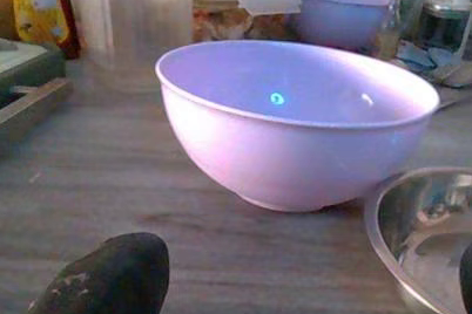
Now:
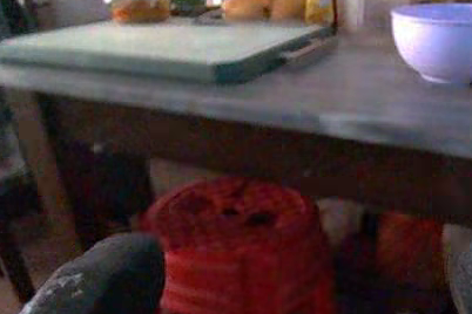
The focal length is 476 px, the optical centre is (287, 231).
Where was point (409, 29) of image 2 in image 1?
[206, 122]
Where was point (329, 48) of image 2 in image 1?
[55, 101]
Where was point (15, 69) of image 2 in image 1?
out of view
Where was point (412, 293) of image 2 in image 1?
out of view
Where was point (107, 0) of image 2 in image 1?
out of view
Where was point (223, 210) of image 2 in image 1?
out of view
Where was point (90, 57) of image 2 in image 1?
out of view
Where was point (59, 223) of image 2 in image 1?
out of view
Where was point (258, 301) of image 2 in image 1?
out of view
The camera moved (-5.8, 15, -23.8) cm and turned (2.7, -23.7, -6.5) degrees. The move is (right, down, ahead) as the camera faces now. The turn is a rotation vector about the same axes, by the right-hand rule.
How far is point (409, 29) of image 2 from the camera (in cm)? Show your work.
Match in image 1: (206, 122)
Lens distortion: small
Without the rotation = (206, 122) rotated by (-2.7, 23.7, 6.5) degrees = (417, 146)
Shift in y = 146 − 29 = 117 px
Pixels from centre = 146 − 231 = -85 px
Depth = (focal length × move down − pixels from centre × move ahead) ÷ shift = (476 × 15 − (-85) × (-23.8)) ÷ 117 = (7140 − 2023) ÷ 117 = 5117 ÷ 117 = 43.7 cm
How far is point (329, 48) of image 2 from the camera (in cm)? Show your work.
Match in image 1: (55, 101)
Lens distortion: small
Without the rotation = (55, 101) rotated by (-2.7, 23.7, 6.5) degrees = (282, 124)
Shift in y = 124 − 48 = 76 px
Pixels from centre = 124 − 231 = -107 px
Depth = (focal length × move down − pixels from centre × move ahead) ÷ shift = (476 × 15 − (-107) × (-23.8)) ÷ 76 = (7140 − 2546.6) ÷ 76 = 4593.4 ÷ 76 = 60.4 cm
